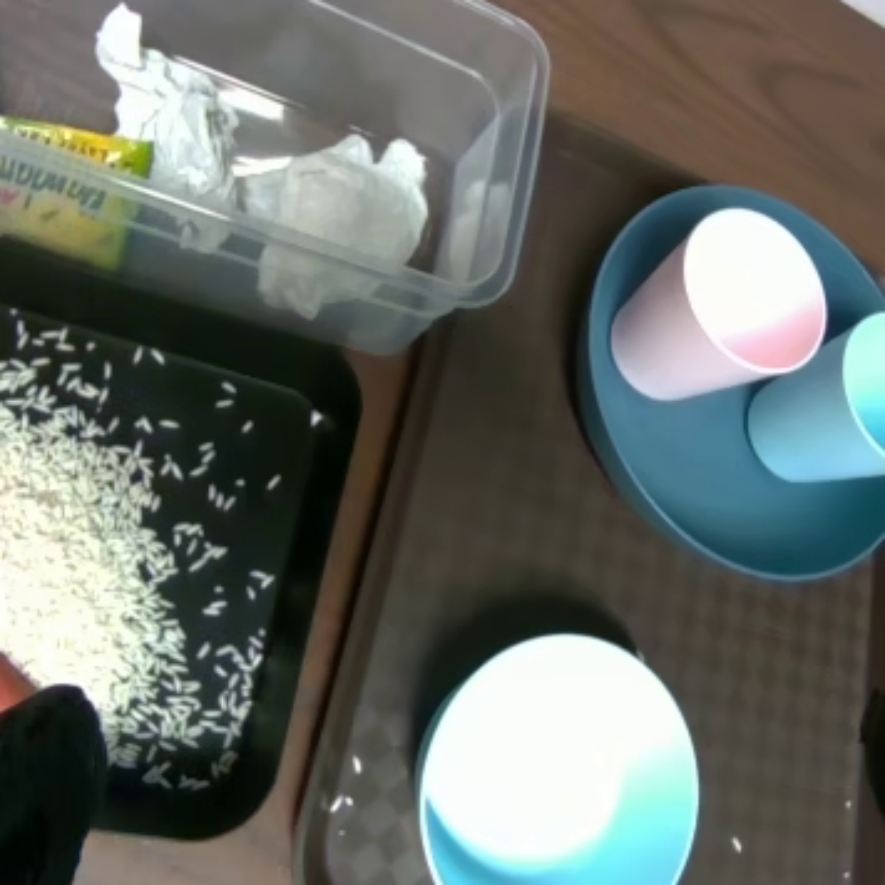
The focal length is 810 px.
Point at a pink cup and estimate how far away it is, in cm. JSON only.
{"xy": [717, 326], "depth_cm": 35.9}
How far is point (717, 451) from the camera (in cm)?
42.9
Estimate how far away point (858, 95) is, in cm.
55.3
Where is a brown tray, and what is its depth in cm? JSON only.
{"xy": [518, 553], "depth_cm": 37.8}
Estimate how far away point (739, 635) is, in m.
0.412
